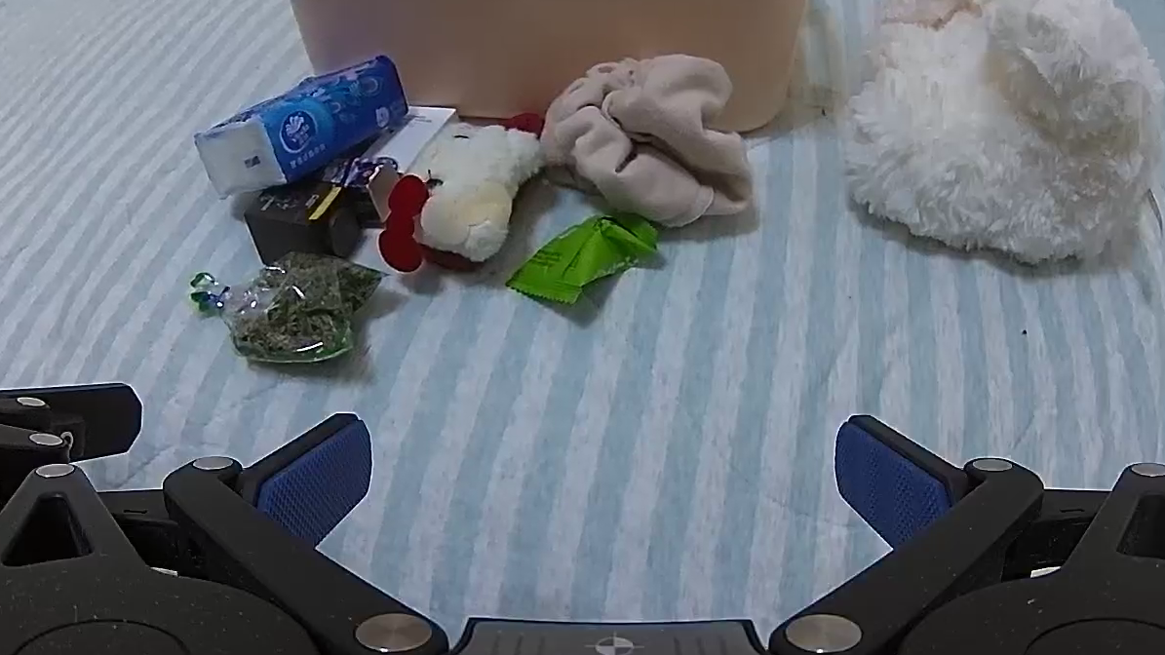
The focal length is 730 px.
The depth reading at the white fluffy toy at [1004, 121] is 0.288 meters.
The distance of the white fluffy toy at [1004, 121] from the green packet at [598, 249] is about 0.189 meters.
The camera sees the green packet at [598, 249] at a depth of 0.299 meters.
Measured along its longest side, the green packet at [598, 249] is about 0.061 meters.
